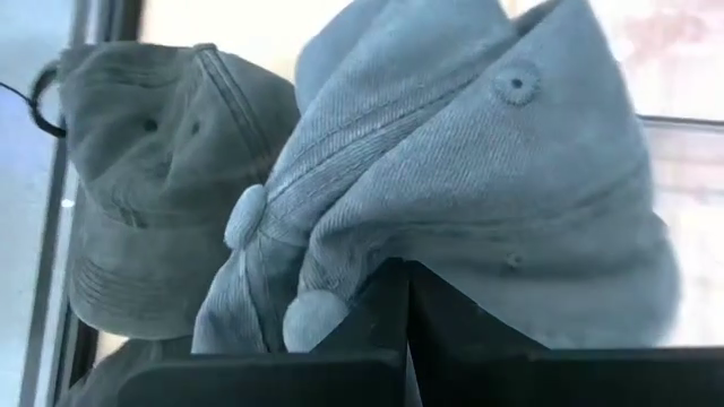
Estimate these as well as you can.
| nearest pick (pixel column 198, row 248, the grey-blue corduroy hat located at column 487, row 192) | The grey-blue corduroy hat located at column 487, row 192. |
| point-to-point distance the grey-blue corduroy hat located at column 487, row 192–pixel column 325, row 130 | 0.044 metres. |
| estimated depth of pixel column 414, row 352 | 0.088 metres. |
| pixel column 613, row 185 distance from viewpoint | 0.096 metres. |
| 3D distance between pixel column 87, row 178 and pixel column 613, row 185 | 0.272 metres. |
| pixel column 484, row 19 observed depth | 0.089 metres. |
